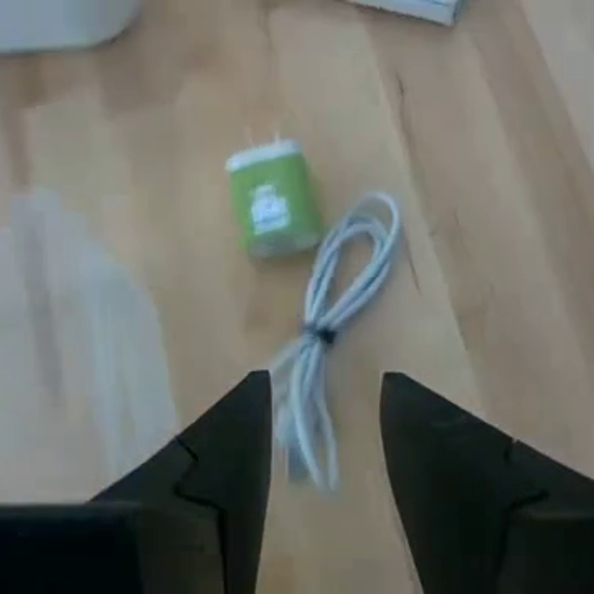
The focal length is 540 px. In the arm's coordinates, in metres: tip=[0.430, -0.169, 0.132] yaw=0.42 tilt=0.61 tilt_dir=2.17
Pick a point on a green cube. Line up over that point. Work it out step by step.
Green cube: at (273, 202)
Spot straight below the gripper: (340, 418)
Gap right in the image: about -0.023 m
Gap up in the image: about 0.083 m
Image right, in the arm's axes = (cos(yaw), sin(yaw)) = (cos(0.42), sin(0.42)) = (0.913, 0.408)
Image up, in the arm's axes = (-sin(yaw), cos(yaw)) = (-0.408, 0.913)
Move = gap right * image right + gap up * image up = -0.023 * (0.913, 0.408) + 0.083 * (-0.408, 0.913) = (-0.055, 0.066) m
Goal = tip + move = (0.430, -0.169) + (-0.055, 0.066) = (0.375, -0.103) m
Distance to move = sqrt((-0.055)^2 + 0.066^2) = 0.086 m
Lined up before moving (within 0.02 m)? 0.086 >= 0.02, so no
